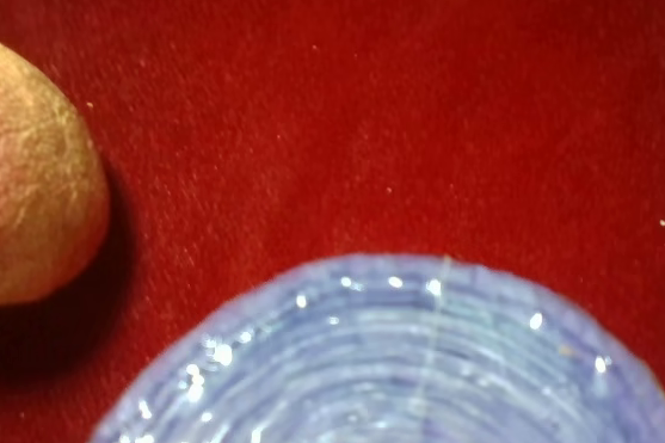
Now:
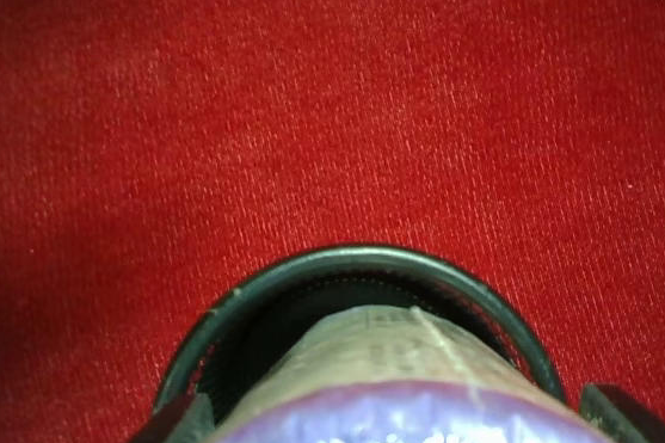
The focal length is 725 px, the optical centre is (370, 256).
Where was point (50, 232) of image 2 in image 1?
out of view
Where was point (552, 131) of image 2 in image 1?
out of view
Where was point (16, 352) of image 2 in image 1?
out of view
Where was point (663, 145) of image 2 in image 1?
out of view
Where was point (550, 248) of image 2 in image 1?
out of view
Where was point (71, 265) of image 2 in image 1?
out of view
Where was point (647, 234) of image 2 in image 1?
out of view
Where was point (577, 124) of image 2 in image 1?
out of view
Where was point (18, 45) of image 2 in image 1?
out of view
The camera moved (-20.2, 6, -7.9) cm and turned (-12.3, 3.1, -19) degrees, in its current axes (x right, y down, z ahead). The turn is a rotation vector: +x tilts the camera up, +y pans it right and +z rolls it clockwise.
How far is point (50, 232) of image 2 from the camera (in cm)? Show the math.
Same point in image 1: out of view, so can't triangulate
Depth by eye ≈ 24.4 cm
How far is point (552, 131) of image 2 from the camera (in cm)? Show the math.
Same point in image 1: out of view, so can't triangulate
Depth by eye ≈ 25.5 cm
